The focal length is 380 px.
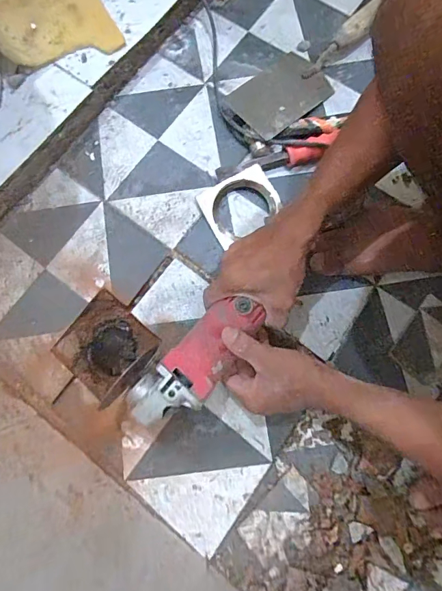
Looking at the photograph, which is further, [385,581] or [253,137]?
[253,137]

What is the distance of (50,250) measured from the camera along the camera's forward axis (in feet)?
1.694

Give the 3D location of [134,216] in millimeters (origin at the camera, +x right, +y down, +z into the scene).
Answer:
(-127, -118, 531)

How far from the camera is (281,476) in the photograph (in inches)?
19.59

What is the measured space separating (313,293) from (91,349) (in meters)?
0.325

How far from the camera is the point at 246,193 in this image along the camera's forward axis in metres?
0.540

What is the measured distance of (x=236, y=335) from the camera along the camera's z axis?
1.406 feet

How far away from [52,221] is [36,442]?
0.283 meters

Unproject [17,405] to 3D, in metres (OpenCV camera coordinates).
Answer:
(-0.239, 0.123, 0.451)

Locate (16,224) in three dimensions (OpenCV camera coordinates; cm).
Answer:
(-29.5, -10.5, 51.5)

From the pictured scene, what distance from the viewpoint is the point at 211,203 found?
54.0 cm

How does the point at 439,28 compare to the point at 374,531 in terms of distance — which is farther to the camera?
the point at 374,531

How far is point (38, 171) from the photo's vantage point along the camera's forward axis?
1.679 feet

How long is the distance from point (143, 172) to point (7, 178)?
7.28 inches

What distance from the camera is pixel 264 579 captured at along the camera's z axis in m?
0.479

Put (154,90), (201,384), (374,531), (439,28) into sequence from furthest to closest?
(154,90) → (374,531) → (201,384) → (439,28)

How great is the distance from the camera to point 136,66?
1.809 ft

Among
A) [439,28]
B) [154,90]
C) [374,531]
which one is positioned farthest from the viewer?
[154,90]

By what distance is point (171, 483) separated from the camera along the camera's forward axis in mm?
488

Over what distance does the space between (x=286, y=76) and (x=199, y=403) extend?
49.1 centimetres

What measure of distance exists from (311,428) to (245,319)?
0.565ft

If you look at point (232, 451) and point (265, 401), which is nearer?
point (265, 401)

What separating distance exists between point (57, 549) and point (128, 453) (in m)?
0.184
